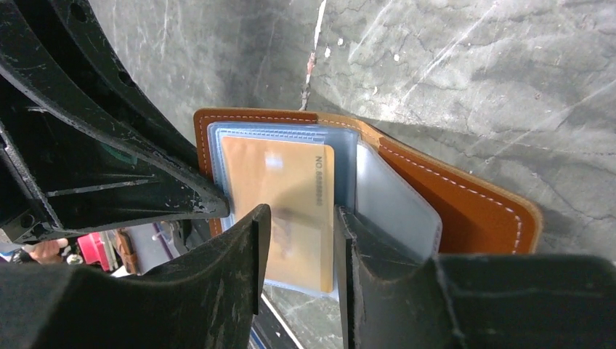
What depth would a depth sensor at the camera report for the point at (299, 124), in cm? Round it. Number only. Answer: 14
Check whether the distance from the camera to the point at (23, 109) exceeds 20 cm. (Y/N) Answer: N.
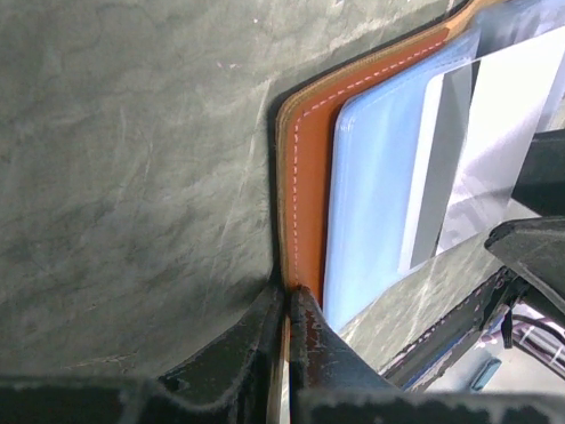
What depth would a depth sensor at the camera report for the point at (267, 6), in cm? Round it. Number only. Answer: 9
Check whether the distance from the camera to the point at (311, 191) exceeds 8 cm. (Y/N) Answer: Y.
